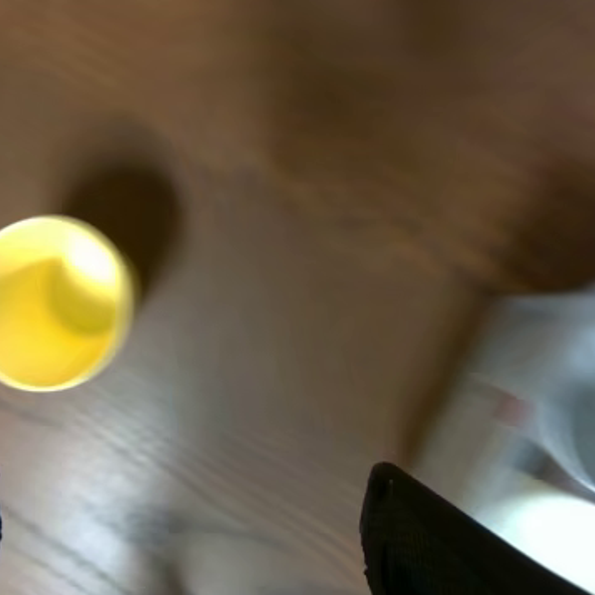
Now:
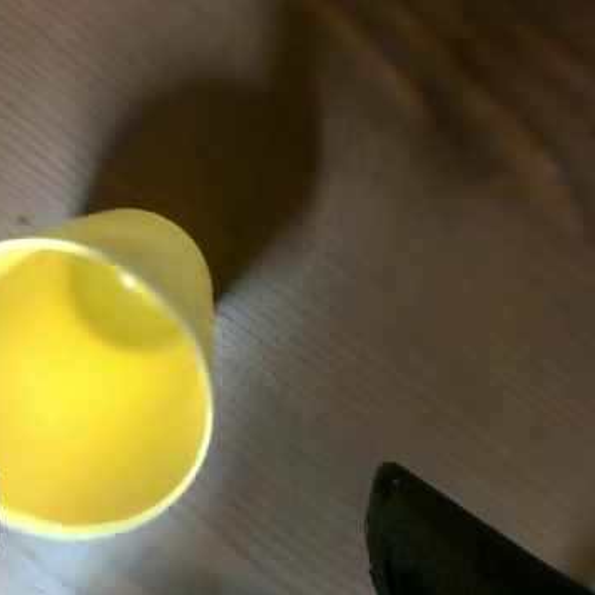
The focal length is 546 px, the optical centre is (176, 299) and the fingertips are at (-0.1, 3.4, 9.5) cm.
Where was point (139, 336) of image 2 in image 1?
[94, 324]
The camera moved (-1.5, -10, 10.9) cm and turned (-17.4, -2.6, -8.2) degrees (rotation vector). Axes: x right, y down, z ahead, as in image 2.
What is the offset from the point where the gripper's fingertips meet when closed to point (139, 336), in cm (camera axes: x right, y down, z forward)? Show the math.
In image 1: (94, 324)
Lens distortion: small
Corrected for the turn = (94, 324) rotated by (17.4, 2.6, 8.2) degrees = (126, 145)
Parallax in y = 145 - 336 = -191 px
Pixels from centre = 145 - 299 = -154 px
Depth = (focal length * move down - pixels from centre * move ahead) / parallax = (546 * (-10) - (-154) * 10.9) / (-191) = (-5460 - (-1678.6)) / (-191) = -3781.4 / (-191) = 19.8 cm
Right of the camera = (x - centre x) * depth / focal length = (139 - 176) * 19.8 / 546 = -1.3 cm
Down from the camera = (y - centre y) * depth / focal length = (336 - 299) * 19.8 / 546 = 1.3 cm
From the fingertips = (right, down, depth) - fingertips = (-1.3, 1.3, 19.8) - (-0.1, 3.4, 9.5) = (-1.2, -2.1, 10.3) cm
Is that point where the fingertips would close? no
